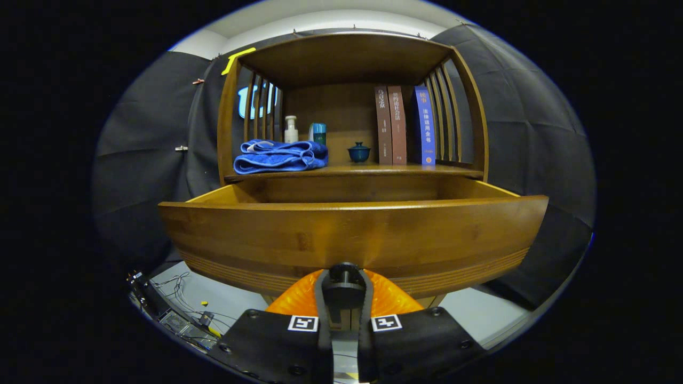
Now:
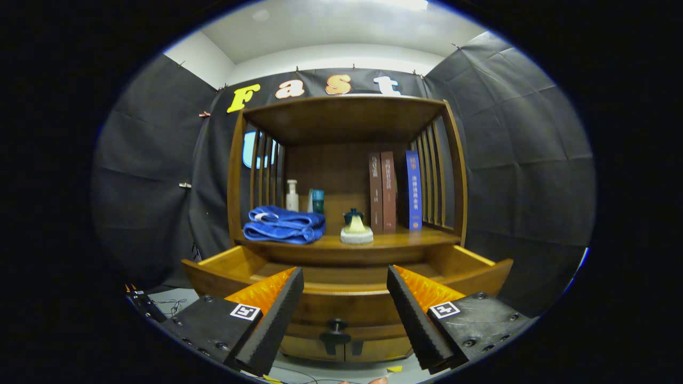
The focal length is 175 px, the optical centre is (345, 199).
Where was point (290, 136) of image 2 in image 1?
[288, 78]
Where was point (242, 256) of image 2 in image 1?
[232, 195]
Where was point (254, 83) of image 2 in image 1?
[249, 47]
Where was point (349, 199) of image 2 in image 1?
[354, 135]
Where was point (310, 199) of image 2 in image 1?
[311, 133]
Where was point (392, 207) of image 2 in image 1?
[402, 141]
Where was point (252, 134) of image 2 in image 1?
[249, 89]
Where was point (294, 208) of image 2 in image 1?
[293, 141]
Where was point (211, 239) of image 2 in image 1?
hidden
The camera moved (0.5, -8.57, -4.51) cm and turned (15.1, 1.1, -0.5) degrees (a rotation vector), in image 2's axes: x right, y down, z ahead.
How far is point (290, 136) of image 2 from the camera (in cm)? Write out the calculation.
In image 1: (288, 78)
Lens distortion: too large to triangulate
Depth ≈ 56.2 cm
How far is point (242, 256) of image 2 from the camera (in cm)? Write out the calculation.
In image 1: (232, 195)
Lens distortion: too large to triangulate
Depth ≈ 33.6 cm
